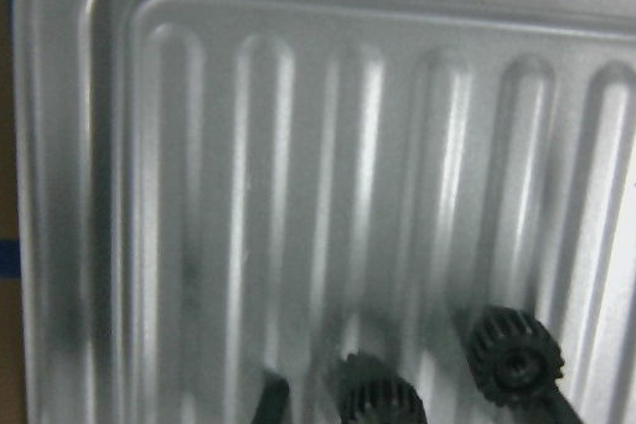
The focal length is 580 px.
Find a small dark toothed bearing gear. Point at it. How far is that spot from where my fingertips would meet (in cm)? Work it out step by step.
Where the fingertips would meet: at (408, 414), depth ≈ 16.0 cm
Small dark toothed bearing gear: at (516, 362), depth ≈ 13.8 cm
Ahead = object depth - fingertip depth = 13.8 - 16.0 = -2.2 cm
Right of the fingertips ≈ 2.4 cm
Down from the fingertips ≈ -2.0 cm
Distance = sqrt(ahead^2 + right^2 + down^2) = sqrt((-2.2)^2 + 2.4^2 + (-2.0)^2) = 3.8 cm
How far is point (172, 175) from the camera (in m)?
0.134
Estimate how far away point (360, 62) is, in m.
0.130
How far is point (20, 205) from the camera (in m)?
0.127
